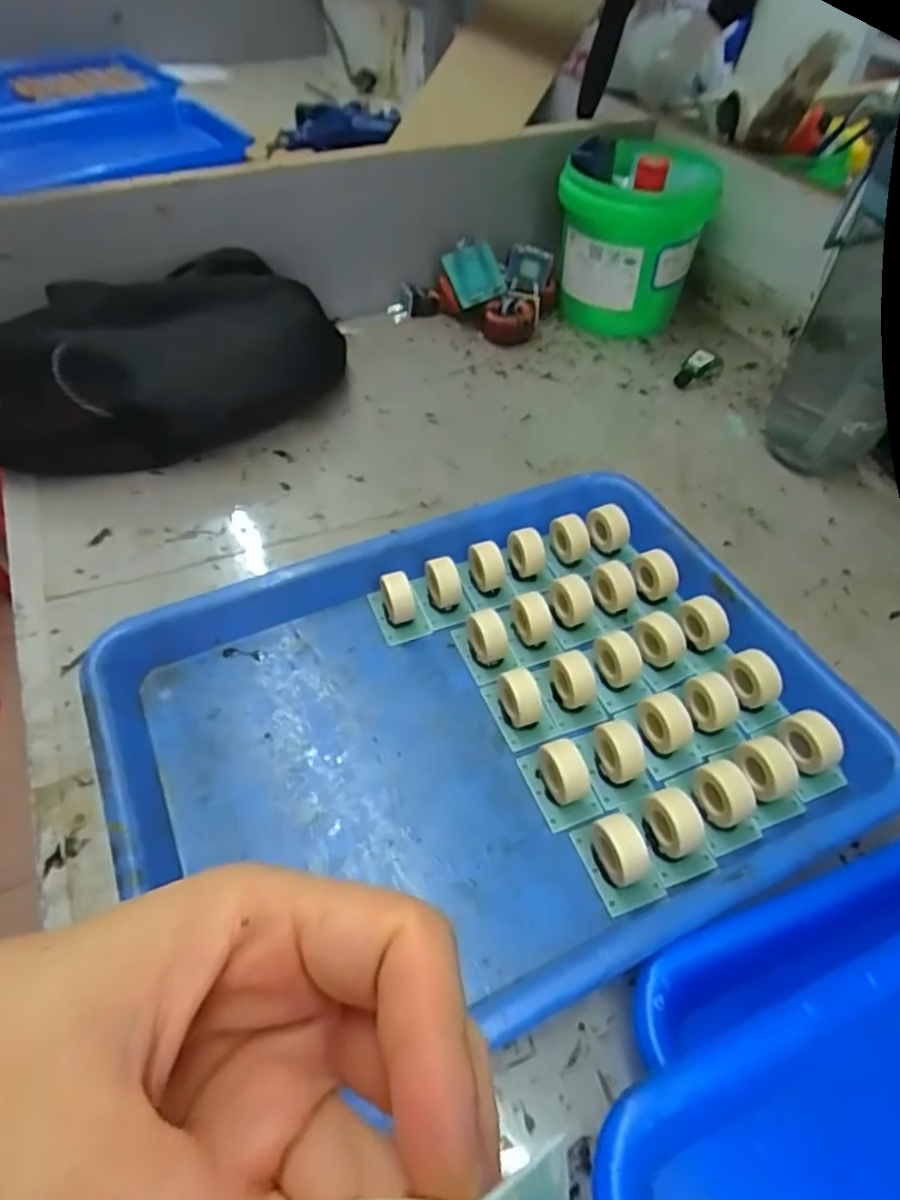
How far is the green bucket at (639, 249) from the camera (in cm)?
59.2
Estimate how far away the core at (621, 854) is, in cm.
28.9
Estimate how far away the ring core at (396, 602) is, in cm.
38.0
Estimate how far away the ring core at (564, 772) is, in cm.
31.2
